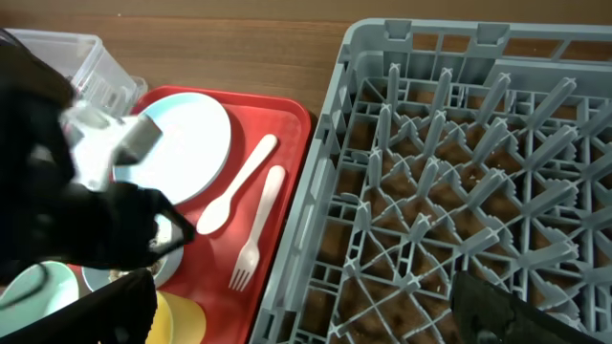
Q1. Please say distance from gripper finger tip until the rack at pixel (449, 172). Use centimeters. A rough figure will do. Answer in a sentence.
A1. The Euclidean distance from the gripper fingertips to the rack at pixel (449, 172) is 28 cm.

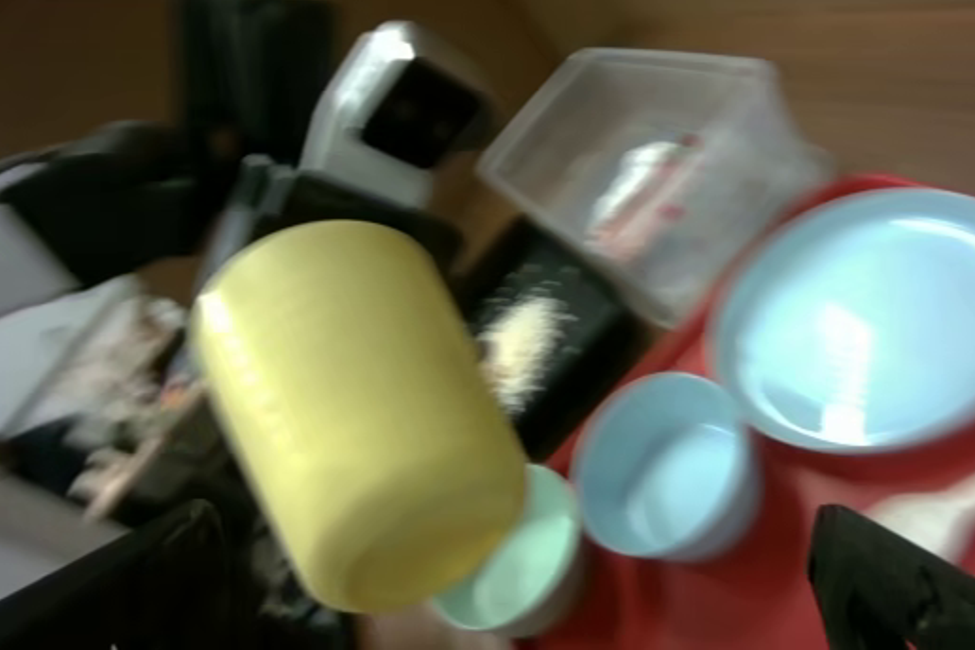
Q2. Please say distance from gripper finger tip until the cup at pixel (354, 405). Use centimeters. A rough figure will do. Answer in a sentence.
A2. The Euclidean distance from the gripper fingertips to the cup at pixel (354, 405) is 6 cm.

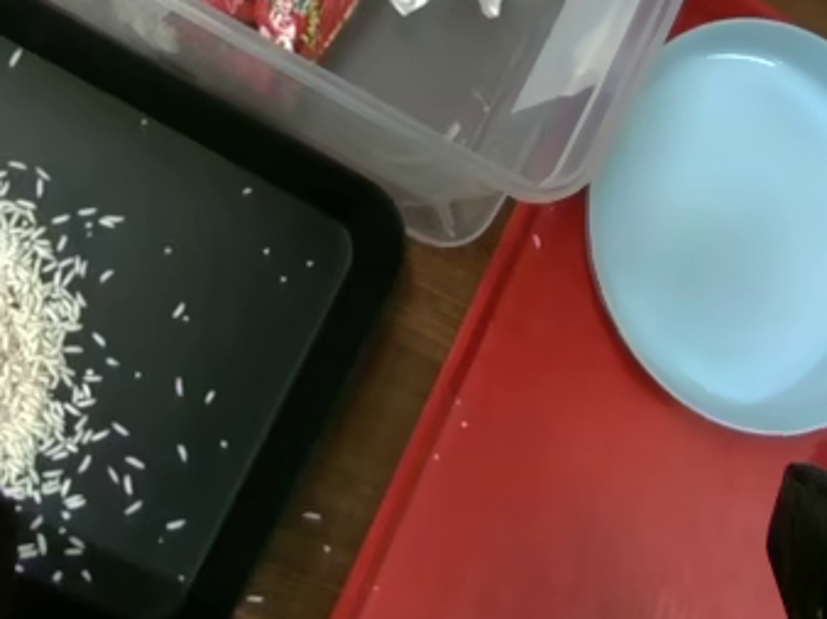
Q3. Please say distance from gripper finger tip until the black tray at pixel (221, 248). Use centimeters. A rough figure will do. Answer in a sentence.
A3. The Euclidean distance from the gripper fingertips to the black tray at pixel (221, 248) is 22 cm.

